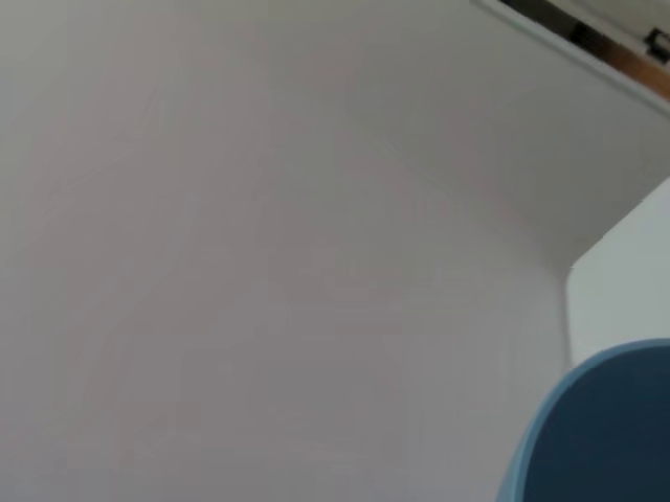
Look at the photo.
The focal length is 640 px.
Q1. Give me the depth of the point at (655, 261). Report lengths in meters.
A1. 0.577 m

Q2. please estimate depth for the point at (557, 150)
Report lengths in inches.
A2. 37.6 in

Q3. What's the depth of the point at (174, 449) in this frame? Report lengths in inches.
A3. 16.3 in

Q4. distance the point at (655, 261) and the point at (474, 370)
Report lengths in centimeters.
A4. 18.9 cm

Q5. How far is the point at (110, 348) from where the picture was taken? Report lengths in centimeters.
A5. 44.3 cm

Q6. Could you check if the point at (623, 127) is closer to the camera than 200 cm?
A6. Yes

